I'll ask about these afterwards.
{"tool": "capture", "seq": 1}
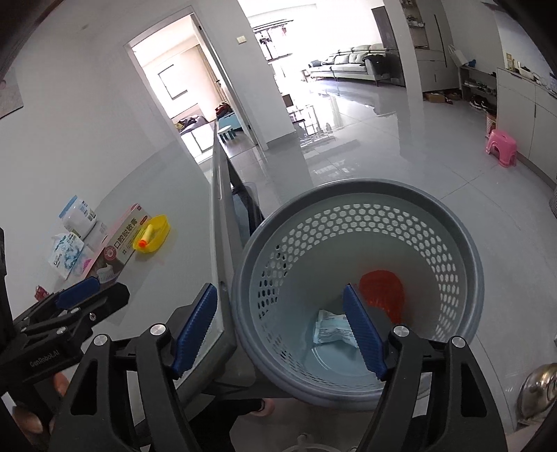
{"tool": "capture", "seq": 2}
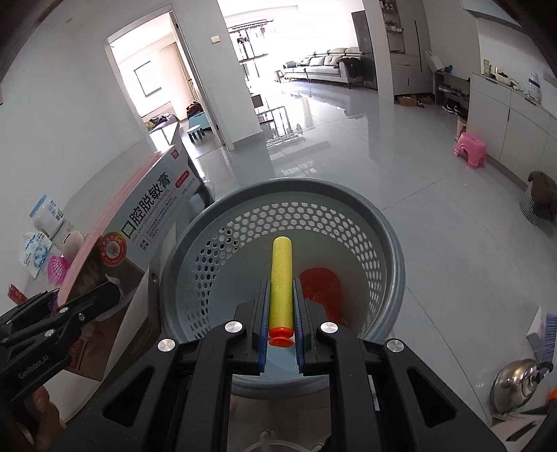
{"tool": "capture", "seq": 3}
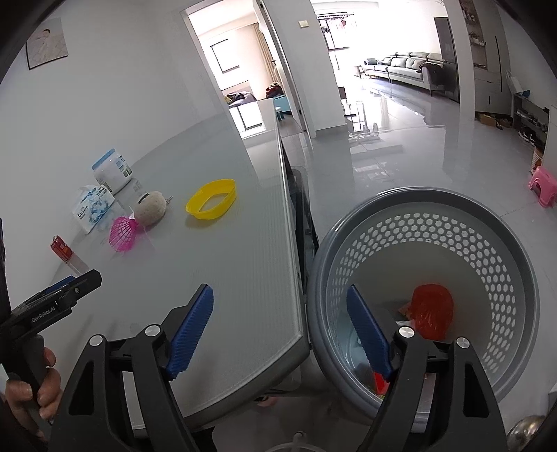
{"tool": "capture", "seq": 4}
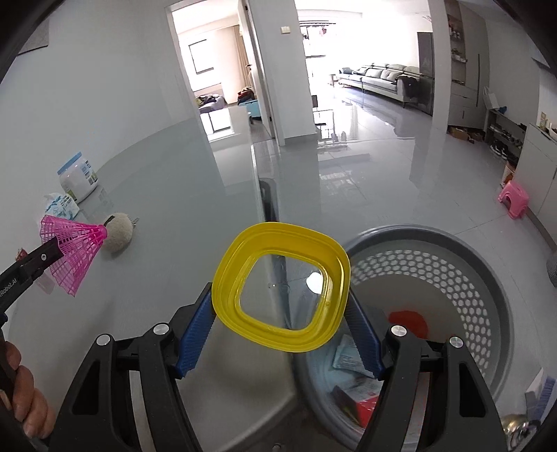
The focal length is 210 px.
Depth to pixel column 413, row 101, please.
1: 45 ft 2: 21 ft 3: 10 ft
3
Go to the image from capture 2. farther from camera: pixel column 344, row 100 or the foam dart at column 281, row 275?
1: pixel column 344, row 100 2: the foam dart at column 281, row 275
1
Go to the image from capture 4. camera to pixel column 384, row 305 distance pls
1 ft
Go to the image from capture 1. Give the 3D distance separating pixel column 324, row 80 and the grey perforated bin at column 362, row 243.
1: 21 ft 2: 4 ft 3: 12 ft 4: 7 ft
1
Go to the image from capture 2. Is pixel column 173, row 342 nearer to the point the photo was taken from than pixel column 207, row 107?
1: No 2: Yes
2
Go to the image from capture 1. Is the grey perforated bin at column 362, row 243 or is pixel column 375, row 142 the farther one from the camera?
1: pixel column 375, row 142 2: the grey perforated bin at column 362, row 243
1
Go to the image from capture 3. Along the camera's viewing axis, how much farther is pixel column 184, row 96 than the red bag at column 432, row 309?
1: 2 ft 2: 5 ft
2
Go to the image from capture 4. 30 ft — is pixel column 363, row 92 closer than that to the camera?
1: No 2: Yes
2
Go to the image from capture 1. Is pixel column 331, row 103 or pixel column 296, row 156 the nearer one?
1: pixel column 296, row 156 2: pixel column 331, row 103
1
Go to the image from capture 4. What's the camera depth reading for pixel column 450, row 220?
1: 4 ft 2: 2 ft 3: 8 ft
1
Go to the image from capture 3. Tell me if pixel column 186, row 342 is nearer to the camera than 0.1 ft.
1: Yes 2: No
2
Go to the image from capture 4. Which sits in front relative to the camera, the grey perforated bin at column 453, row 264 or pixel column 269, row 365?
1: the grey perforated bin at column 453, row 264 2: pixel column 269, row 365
2
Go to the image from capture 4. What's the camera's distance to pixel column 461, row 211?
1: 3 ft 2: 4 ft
2
